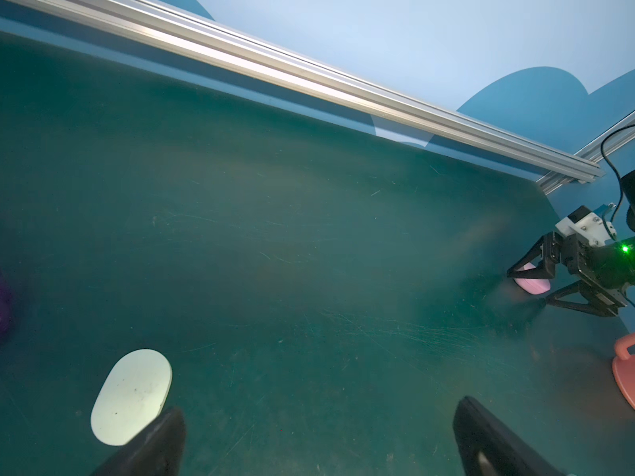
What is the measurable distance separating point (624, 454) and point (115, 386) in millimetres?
651

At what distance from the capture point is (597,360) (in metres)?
0.448

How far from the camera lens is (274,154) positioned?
0.380 meters

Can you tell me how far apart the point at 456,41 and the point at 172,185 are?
0.435 metres

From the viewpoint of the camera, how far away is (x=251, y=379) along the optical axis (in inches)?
9.09

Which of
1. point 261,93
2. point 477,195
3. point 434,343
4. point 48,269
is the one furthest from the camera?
point 477,195

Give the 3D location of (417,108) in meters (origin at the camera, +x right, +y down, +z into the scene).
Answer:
(0.159, -0.189, 0.440)

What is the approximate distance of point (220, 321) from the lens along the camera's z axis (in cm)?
24.5

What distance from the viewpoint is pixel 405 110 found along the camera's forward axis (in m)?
0.436

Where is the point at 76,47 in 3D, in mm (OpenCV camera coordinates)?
(-285, -211, 332)

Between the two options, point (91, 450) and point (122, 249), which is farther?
point (122, 249)

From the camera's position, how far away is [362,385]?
267mm

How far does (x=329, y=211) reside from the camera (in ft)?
1.207

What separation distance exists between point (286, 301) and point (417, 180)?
13.44 inches

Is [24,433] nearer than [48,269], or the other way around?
[24,433]

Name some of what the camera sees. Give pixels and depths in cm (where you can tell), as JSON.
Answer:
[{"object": "lilac-pink charging case", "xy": [532, 285]}, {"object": "closed whitish case", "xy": [131, 396], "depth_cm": 17.8}]

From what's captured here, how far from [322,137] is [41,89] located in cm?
33.3

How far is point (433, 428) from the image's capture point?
27.4 centimetres
